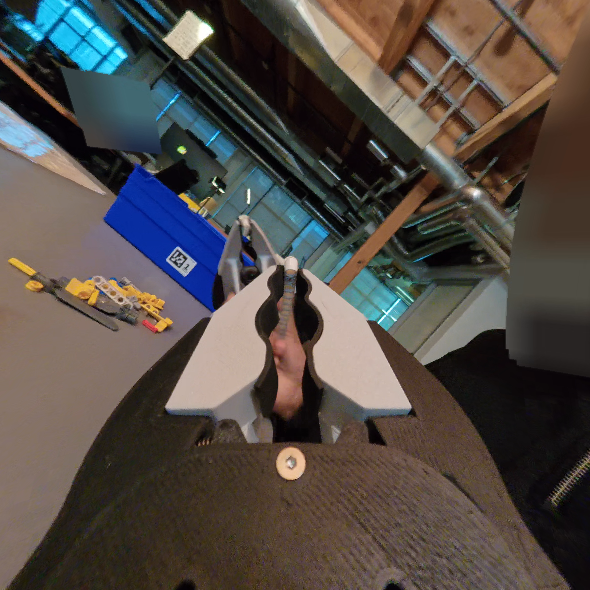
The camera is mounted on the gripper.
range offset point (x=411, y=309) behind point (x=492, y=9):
1.96 m
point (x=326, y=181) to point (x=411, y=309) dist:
2.87 m
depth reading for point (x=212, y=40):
4.22 m
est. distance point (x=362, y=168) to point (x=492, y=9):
2.29 m
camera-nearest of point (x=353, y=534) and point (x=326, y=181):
point (x=353, y=534)
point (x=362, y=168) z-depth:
4.17 m
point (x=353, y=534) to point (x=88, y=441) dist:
0.14 m
